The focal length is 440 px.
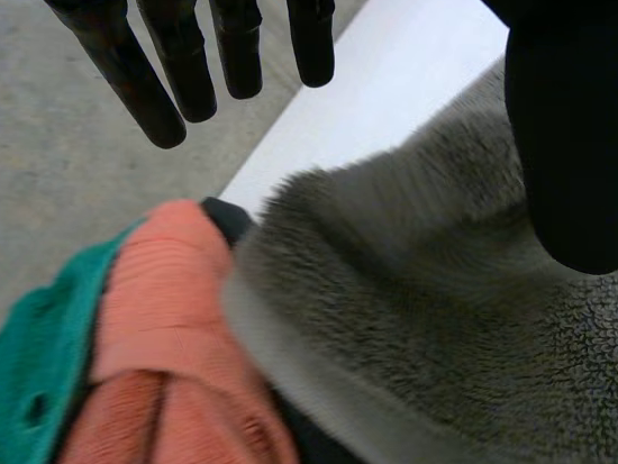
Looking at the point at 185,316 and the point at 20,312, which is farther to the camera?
the point at 20,312

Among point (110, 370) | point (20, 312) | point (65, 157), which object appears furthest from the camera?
point (65, 157)

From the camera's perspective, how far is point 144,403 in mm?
163

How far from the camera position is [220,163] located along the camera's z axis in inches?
21.49

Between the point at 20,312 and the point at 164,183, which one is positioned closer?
the point at 20,312

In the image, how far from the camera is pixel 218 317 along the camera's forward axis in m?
0.166

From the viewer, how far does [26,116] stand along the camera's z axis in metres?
0.446

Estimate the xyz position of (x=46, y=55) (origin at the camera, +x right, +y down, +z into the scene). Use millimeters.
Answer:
(-265, -179, 446)

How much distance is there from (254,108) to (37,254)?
0.296 metres

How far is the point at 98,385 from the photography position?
0.695ft

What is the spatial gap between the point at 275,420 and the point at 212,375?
25 millimetres

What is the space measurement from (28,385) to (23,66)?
347 millimetres

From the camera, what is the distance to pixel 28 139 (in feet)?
1.477

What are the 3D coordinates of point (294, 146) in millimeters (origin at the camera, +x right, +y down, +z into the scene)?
(-14, -88, 453)

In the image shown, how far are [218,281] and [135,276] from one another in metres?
0.052

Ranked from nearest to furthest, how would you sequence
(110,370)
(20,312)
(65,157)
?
(110,370) → (20,312) → (65,157)

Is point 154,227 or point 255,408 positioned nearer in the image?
point 255,408

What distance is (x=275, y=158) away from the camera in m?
0.473

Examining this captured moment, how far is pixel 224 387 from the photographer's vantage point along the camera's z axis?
139 mm

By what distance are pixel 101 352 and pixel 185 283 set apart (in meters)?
0.064

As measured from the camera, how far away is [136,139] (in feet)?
1.632

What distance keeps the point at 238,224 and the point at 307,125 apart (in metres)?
0.212

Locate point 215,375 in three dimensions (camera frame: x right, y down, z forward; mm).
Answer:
(-30, 46, 142)
